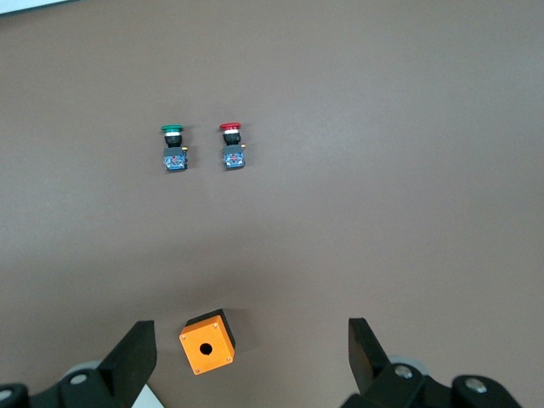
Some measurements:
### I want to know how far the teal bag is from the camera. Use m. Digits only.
teal bag not found

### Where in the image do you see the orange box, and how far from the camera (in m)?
(207, 342), 0.576 m

